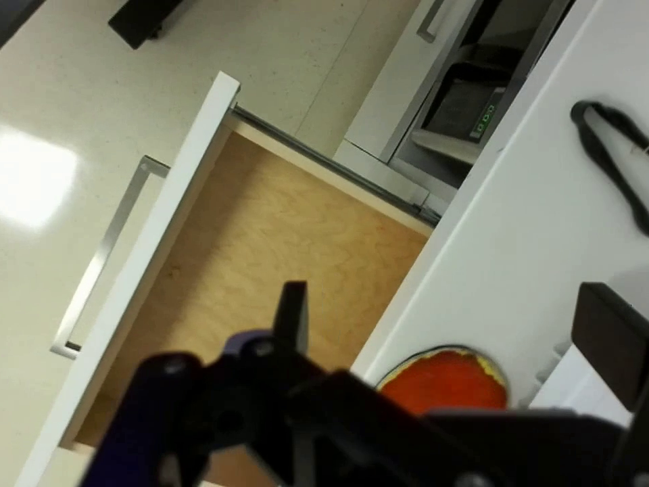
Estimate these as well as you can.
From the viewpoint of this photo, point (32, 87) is 126.3 centimeters away.
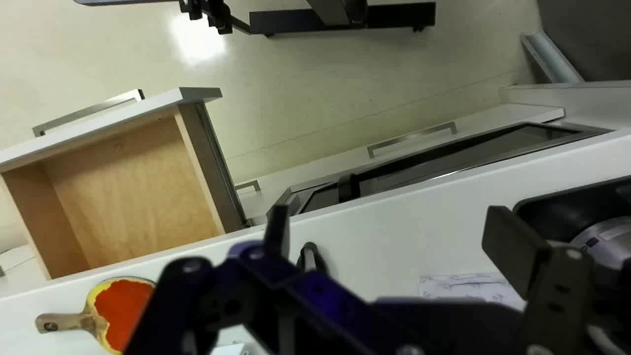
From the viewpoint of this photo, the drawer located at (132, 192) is 77.4 centimeters away.
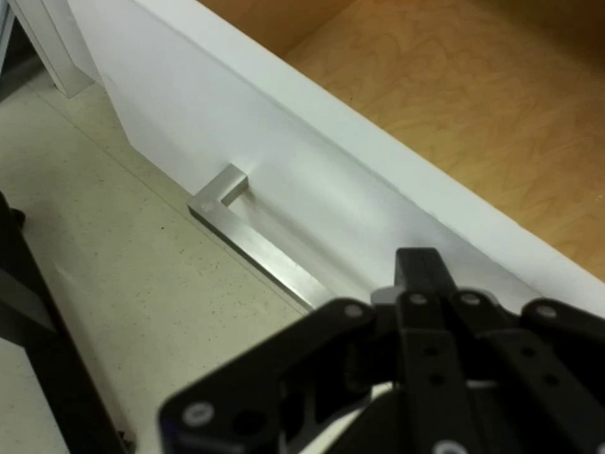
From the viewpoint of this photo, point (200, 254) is 112.0 centimeters away.
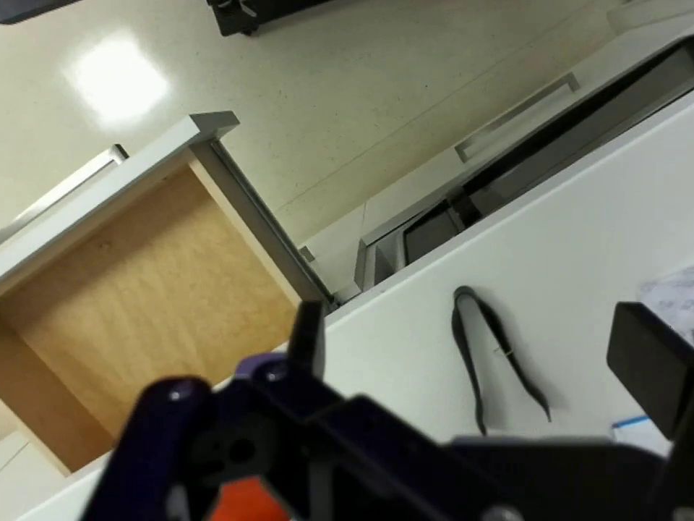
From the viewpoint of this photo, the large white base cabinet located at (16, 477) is 111.7 centimeters away.
